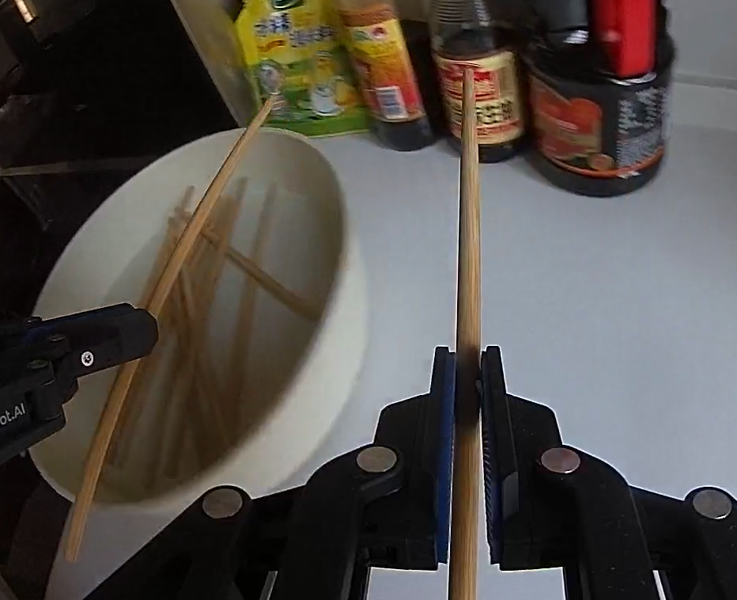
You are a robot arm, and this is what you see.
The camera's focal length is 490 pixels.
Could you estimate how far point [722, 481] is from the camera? Approx. 19.1 centimeters
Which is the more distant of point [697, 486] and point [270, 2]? Point [270, 2]
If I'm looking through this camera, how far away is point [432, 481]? Approx. 8.0 centimeters
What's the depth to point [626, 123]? Approx. 25.2 centimeters
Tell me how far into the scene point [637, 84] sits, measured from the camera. Approx. 22.8 centimeters
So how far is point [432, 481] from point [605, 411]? Approx. 19.7 centimeters
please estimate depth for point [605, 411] Approx. 23.7 centimeters
